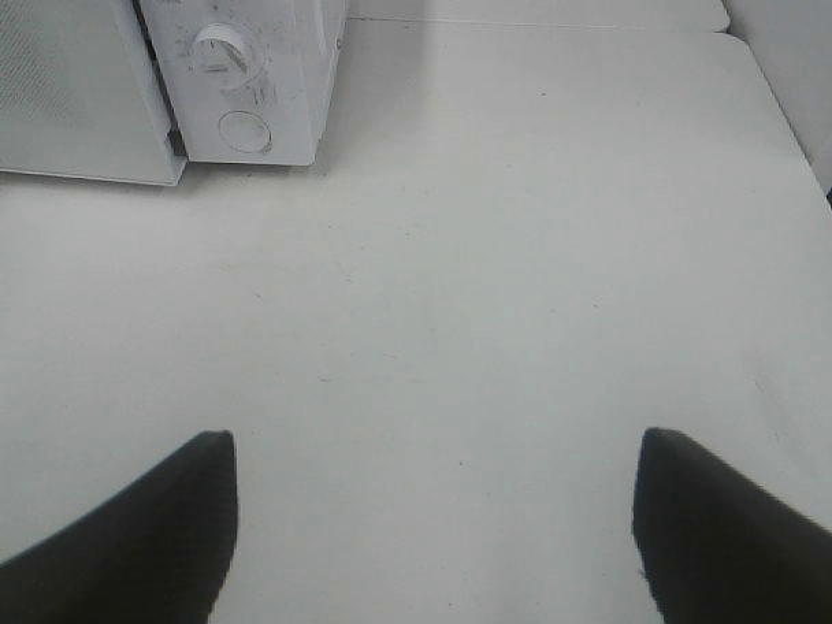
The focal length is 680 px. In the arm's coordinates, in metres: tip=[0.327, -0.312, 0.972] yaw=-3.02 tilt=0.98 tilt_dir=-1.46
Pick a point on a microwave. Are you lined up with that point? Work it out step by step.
Microwave: pixel (123, 89)
Spot straight below the gripper: below the image
Error right in the image ≈ -0.201 m
Error up in the image ≈ 0.345 m
Image right, in the arm's axes = (cos(yaw), sin(yaw)) = (cos(-3.02), sin(-3.02)) = (-0.993, -0.121)
Image up, in the arm's axes = (-sin(yaw), cos(yaw)) = (0.121, -0.993)
Move = error right × image right + error up × image up = -0.201 × (-0.993, -0.121) + 0.345 × (0.121, -0.993) = (0.241, -0.318) m
Goal = tip + move = (0.327, -0.312) + (0.241, -0.318) = (0.568, -0.630) m
Length of the move = √(0.241² + (-0.318)²) = 0.399 m
Lined up (within 0.02 m)? 0.399 ≥ 0.02, so no
